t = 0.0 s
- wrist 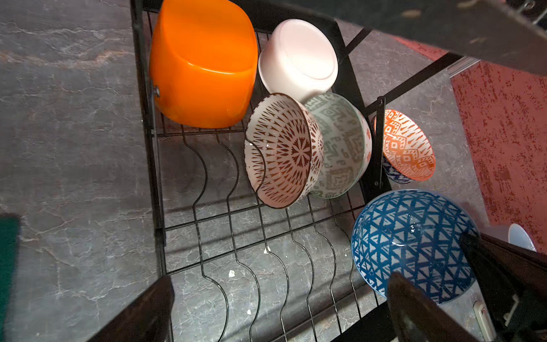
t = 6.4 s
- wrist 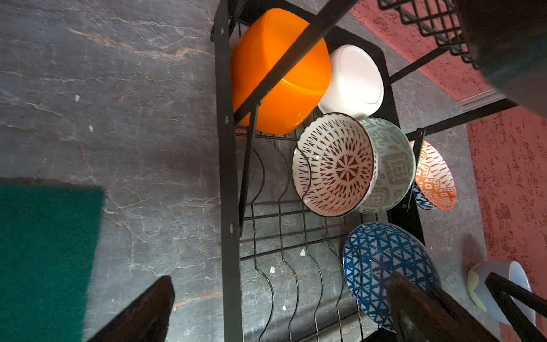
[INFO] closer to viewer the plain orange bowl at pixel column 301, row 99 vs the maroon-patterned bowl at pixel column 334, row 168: the plain orange bowl
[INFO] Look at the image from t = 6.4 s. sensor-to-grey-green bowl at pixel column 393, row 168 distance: 29.4cm
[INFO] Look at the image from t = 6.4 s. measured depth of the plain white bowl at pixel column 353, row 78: 28.8cm
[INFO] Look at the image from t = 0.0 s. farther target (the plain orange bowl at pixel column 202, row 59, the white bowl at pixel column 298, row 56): the white bowl
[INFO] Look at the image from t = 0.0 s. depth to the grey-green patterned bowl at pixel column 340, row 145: 29.2cm
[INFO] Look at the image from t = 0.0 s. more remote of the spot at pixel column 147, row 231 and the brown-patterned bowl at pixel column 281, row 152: the brown-patterned bowl at pixel column 281, row 152
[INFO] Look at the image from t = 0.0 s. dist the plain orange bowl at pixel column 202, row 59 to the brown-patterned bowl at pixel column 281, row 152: 13.8cm
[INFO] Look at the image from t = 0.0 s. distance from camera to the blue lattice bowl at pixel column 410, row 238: 24.6cm
